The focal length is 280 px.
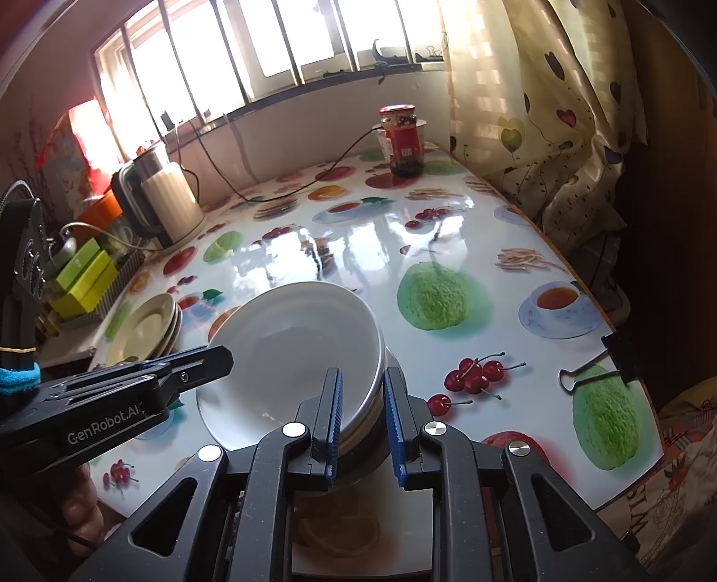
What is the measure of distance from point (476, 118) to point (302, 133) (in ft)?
1.37

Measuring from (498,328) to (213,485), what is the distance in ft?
0.76

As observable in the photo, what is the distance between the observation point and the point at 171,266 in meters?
0.46

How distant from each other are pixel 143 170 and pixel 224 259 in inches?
11.75

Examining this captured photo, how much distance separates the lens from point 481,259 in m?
0.28

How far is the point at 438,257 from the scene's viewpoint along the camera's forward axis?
0.29 metres

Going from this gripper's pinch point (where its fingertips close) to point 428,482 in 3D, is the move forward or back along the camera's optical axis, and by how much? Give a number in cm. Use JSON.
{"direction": "back", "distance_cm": 6.5}

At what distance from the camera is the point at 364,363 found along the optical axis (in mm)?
139

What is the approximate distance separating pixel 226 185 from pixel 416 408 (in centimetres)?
77.7

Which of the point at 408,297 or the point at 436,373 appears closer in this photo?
the point at 436,373

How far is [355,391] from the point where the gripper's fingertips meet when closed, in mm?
10

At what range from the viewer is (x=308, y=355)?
0.17 metres

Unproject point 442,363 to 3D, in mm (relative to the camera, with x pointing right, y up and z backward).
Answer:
(67, -48, -209)

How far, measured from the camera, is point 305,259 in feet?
1.15

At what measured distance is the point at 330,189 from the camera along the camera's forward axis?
0.50 metres

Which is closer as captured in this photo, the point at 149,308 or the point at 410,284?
the point at 410,284

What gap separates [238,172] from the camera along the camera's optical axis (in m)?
0.64

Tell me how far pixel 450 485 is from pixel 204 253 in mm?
520

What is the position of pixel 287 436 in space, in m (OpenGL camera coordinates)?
(-0.021, -0.040, -0.074)

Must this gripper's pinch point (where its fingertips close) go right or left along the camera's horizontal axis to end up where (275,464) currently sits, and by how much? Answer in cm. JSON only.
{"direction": "left", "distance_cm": 2.3}

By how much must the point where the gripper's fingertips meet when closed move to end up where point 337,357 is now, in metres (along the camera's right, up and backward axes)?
(-0.013, 0.006, -0.026)

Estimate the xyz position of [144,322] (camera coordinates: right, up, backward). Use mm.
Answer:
(-311, -27, -314)

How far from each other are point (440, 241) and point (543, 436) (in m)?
0.24

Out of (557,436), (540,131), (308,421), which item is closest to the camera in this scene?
(308,421)

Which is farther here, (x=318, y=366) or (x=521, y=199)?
(x=521, y=199)

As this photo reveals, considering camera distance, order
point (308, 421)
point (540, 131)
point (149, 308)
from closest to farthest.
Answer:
point (308, 421) → point (149, 308) → point (540, 131)

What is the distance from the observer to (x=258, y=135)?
58.0 cm
